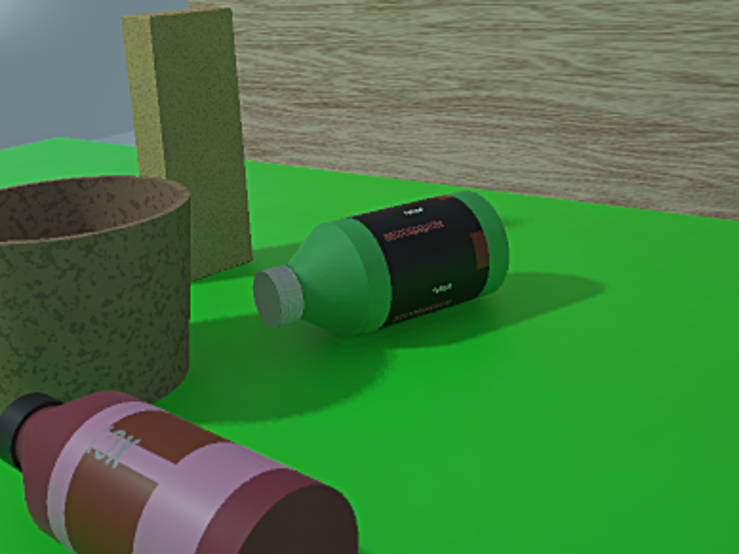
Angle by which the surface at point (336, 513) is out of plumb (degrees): 0
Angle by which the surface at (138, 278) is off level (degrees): 85
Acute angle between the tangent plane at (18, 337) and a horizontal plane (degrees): 84
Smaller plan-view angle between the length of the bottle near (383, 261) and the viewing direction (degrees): 56
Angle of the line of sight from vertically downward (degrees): 71
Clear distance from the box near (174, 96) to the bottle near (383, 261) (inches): 4.3
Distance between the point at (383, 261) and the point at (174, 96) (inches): 7.4
